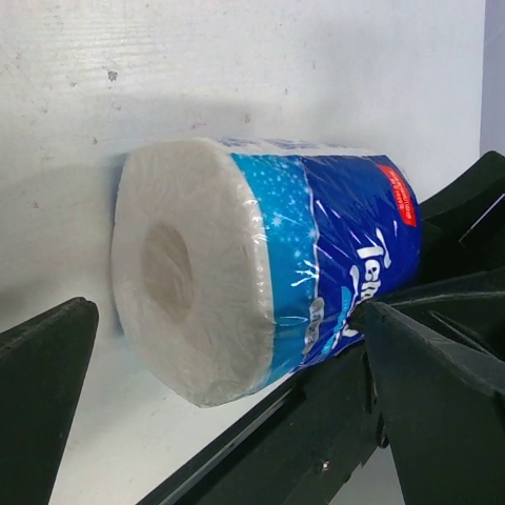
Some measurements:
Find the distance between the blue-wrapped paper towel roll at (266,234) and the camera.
It's about 14.8 centimeters away.
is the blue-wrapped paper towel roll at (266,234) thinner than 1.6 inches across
No
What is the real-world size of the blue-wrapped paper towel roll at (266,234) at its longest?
close to 13.8 centimeters
